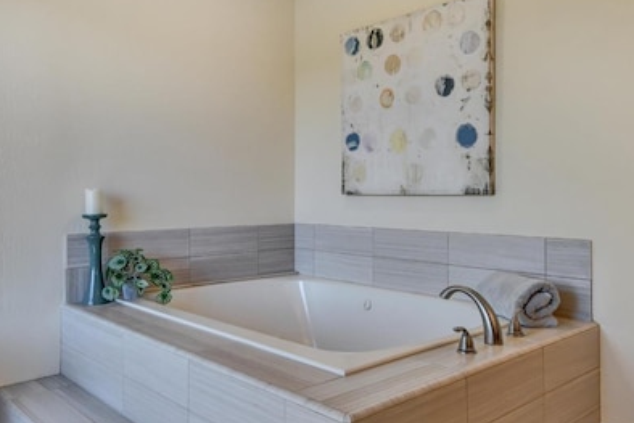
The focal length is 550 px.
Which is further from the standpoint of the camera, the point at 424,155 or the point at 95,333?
the point at 424,155

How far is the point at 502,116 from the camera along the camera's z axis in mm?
2402

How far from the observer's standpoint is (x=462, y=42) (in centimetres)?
249

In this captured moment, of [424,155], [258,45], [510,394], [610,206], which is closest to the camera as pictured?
[510,394]

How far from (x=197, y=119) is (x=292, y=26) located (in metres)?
0.95

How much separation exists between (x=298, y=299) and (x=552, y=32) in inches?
71.5

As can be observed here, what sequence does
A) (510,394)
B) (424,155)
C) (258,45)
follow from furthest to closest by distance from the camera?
(258,45) > (424,155) > (510,394)

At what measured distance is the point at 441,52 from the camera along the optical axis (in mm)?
2568

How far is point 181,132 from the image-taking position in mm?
2889

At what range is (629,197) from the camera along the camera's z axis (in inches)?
80.9

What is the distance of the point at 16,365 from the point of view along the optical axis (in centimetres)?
237

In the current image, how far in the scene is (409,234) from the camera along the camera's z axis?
2.77 meters

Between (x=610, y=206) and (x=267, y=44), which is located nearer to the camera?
(x=610, y=206)

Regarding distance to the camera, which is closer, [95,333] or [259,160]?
[95,333]

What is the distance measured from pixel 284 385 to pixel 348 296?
146cm

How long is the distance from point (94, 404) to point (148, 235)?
90 cm

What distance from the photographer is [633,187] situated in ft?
6.71

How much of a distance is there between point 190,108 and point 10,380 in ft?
5.10

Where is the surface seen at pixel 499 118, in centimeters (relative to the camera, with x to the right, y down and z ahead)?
(80, -41, 241)

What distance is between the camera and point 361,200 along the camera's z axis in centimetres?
303

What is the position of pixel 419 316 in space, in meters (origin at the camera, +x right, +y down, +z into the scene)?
(0.46, 0.47, 2.51)

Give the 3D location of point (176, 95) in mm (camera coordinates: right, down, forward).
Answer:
(-751, -618, 2866)

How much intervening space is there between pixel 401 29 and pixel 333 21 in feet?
1.88
